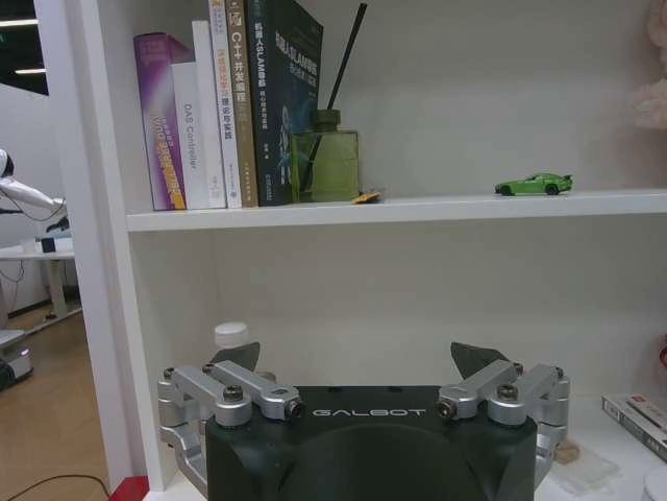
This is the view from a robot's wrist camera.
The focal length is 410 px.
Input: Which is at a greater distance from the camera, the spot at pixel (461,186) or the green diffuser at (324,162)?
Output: The spot at pixel (461,186), it's more distant.
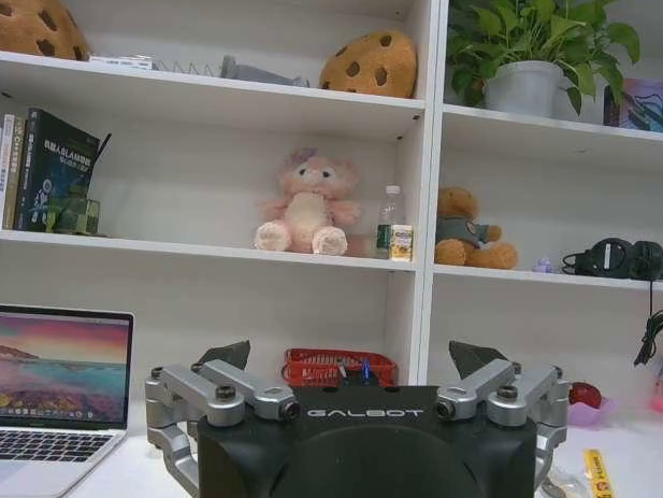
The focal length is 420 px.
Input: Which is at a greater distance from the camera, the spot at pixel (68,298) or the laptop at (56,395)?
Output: The spot at pixel (68,298), it's more distant.
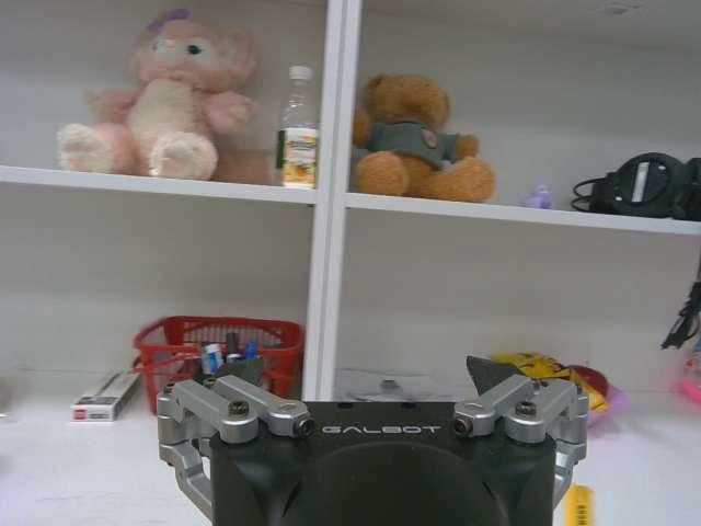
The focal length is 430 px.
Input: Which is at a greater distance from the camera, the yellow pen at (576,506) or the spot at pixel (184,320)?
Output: The spot at pixel (184,320), it's more distant.
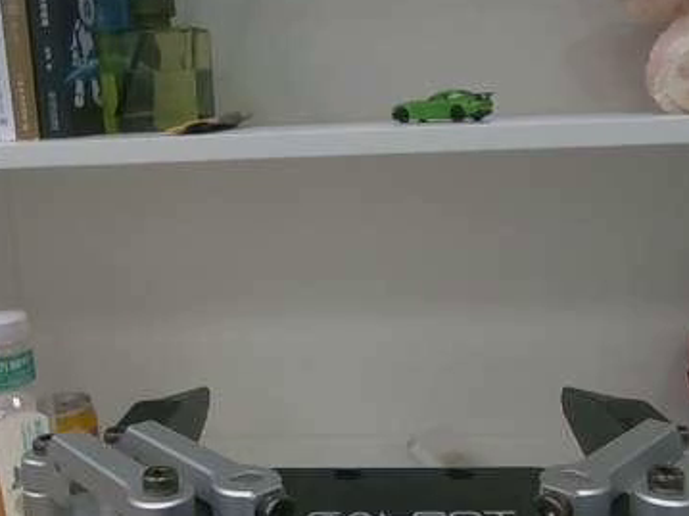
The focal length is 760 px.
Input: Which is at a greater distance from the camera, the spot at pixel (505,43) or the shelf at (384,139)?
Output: The spot at pixel (505,43), it's more distant.
